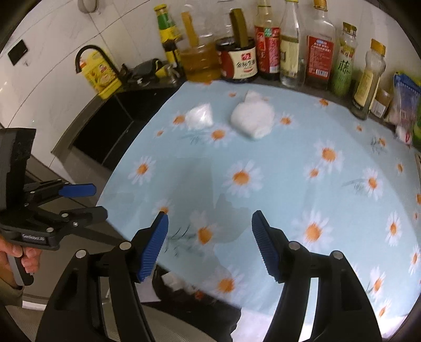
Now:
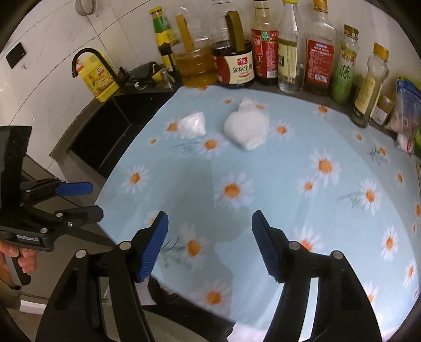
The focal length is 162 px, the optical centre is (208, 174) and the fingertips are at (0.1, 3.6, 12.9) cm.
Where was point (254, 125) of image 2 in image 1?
[260, 116]
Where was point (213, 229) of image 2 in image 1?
[224, 215]
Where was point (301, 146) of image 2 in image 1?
[305, 136]
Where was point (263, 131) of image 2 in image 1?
[269, 122]
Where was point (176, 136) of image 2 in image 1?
[183, 127]
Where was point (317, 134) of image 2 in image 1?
[320, 125]
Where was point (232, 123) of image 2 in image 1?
[239, 114]
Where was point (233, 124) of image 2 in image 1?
[240, 114]
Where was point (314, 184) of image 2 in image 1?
[319, 171]
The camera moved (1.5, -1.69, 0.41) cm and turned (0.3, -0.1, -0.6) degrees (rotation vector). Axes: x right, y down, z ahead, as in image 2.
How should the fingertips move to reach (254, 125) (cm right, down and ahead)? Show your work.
In image 1: (260, 116)
Lens distortion: small
Without the rotation = (260, 116) rotated by (-0.3, 0.1, 0.6) degrees = (261, 117)
Parallax in y = 117 - 125 = -8 px, too small to triangulate
Estimated depth: about 22.4 cm
Right of the camera: about 6.7 cm
Down from the camera: about -7.2 cm
Offset = (right, down, depth) - fingertips = (6.7, -7.2, 22.4) - (0.1, 3.6, 12.9) = (6.6, -10.8, 9.5) cm
Would closing now pinch that exact spot? no
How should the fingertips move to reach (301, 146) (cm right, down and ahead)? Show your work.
In image 1: (305, 136)
Lens distortion: too large to triangulate
Estimated depth: about 24.2 cm
Right of the camera: about 15.9 cm
Down from the camera: about -4.8 cm
Offset = (right, down, depth) - fingertips = (15.9, -4.8, 24.2) - (0.1, 3.6, 12.9) = (15.8, -8.4, 11.3) cm
Would closing now pinch that exact spot? no
